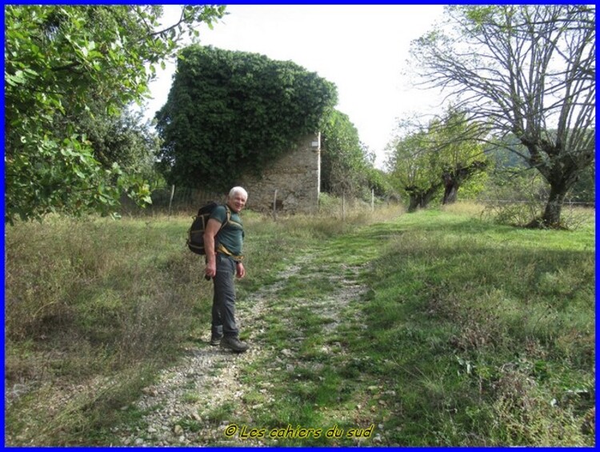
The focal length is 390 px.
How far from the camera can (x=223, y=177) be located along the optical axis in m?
21.0

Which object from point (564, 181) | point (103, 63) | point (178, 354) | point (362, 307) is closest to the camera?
point (103, 63)

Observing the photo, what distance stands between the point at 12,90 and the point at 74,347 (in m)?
2.44

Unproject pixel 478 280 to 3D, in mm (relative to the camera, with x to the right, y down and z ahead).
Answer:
(2725, 829, 5926)

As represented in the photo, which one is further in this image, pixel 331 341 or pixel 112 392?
pixel 331 341

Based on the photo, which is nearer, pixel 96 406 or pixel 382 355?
pixel 96 406

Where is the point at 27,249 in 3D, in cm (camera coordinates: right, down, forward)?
(-412, 35, 589)

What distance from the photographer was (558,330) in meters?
4.03

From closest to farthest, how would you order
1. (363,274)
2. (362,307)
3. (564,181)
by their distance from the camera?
(362,307)
(363,274)
(564,181)

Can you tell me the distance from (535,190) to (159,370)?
53.6ft

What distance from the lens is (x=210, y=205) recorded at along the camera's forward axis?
463 cm

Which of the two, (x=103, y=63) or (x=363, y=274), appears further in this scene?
(x=363, y=274)

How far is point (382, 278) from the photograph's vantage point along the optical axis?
7.12 m

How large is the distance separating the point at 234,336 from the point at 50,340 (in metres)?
1.93

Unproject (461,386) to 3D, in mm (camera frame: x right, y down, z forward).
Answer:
(1327, 1324, 3201)

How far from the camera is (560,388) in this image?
312 cm

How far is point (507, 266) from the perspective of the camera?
21.4ft

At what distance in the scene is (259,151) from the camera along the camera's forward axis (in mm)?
20812

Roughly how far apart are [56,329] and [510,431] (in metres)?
4.50

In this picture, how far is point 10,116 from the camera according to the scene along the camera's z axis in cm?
339

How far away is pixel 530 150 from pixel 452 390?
13.7 metres

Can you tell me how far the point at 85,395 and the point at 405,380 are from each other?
2693 millimetres

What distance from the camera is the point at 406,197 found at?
38656 mm
